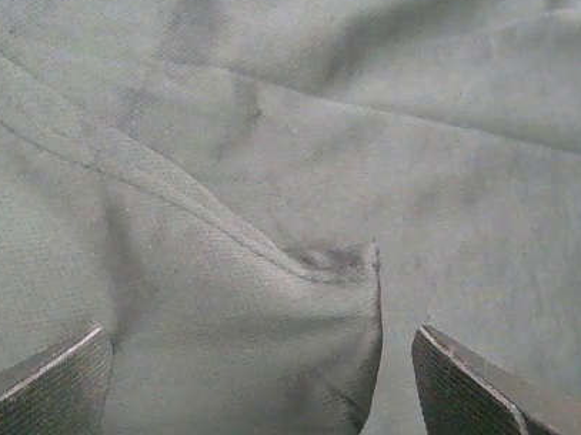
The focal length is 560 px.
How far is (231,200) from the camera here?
180mm

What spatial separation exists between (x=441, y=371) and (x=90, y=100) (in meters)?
0.13

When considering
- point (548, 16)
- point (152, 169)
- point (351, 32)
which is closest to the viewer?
point (152, 169)

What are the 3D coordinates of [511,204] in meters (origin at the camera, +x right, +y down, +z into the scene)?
(0.085, -0.005, 0.217)

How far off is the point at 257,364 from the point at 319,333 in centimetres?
2.3

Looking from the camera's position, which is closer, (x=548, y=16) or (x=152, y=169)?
(x=152, y=169)

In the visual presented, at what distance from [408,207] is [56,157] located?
0.12m

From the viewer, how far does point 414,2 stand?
234mm

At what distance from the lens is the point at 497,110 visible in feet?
0.76

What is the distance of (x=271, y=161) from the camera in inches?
7.45

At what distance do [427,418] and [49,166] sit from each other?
0.13m

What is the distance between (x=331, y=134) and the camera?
20.0cm

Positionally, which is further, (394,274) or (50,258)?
(394,274)

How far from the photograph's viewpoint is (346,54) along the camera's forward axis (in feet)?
0.70

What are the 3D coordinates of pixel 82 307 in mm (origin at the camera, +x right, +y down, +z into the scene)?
(-59, 25, 155)

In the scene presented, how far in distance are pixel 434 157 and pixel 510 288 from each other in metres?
0.06

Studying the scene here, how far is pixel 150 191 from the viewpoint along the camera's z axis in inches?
6.78

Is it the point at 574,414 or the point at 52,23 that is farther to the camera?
the point at 52,23

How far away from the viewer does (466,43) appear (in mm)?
236

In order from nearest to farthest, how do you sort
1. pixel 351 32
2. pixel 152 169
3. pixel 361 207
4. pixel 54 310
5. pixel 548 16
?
pixel 54 310 → pixel 152 169 → pixel 361 207 → pixel 351 32 → pixel 548 16

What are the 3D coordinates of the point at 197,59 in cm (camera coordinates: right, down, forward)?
(-3.1, -5.3, 19.2)

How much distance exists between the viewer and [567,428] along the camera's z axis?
0.258 ft

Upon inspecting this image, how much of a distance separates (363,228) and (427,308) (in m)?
0.04
